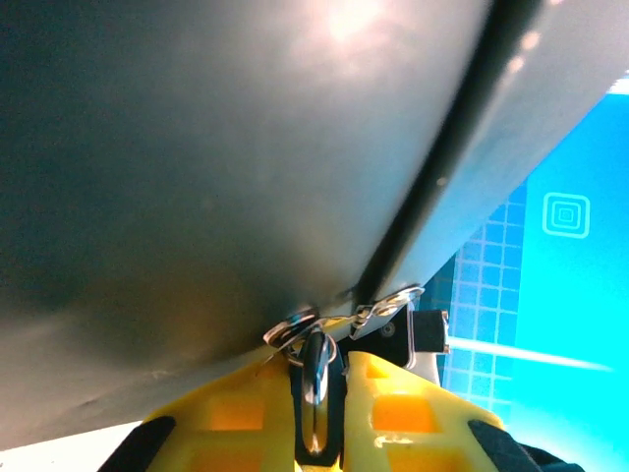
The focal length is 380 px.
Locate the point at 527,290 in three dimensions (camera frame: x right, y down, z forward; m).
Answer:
(0.359, 0.093, 0.640)

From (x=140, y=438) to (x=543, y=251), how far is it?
0.723 m

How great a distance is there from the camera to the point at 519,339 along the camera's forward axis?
0.628 meters

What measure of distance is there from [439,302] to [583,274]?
243 mm

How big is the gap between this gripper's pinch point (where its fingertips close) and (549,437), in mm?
692

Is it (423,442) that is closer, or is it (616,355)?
(423,442)

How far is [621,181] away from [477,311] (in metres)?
0.339

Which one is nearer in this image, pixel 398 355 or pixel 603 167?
pixel 398 355

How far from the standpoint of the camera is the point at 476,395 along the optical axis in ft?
2.037

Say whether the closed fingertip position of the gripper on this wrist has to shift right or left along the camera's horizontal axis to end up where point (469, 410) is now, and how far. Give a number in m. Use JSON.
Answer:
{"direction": "right", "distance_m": 0.025}

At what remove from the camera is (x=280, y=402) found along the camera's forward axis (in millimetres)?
68

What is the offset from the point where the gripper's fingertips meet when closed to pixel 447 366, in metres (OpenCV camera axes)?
(0.220, 0.183, 0.539)

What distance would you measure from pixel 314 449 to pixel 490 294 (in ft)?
2.148

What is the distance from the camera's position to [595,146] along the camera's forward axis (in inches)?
26.31

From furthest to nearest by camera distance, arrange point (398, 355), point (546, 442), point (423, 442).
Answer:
point (546, 442) → point (398, 355) → point (423, 442)

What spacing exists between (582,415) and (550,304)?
176mm

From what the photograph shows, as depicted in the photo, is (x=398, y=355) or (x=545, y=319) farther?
(x=545, y=319)

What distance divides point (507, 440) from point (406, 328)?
147 mm

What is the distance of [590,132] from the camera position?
67.3cm

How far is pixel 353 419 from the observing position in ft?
0.204

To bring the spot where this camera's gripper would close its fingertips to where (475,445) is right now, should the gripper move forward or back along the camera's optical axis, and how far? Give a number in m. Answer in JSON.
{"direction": "back", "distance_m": 0.038}

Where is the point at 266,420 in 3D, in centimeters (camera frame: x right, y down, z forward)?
(-0.8, 3.0, 6.3)

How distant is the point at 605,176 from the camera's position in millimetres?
658

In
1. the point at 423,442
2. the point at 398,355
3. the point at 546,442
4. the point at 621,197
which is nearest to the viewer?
the point at 423,442

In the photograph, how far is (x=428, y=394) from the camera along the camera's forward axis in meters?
0.069

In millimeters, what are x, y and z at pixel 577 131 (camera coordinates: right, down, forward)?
(470, -186, 676)

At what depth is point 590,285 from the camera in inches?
24.84
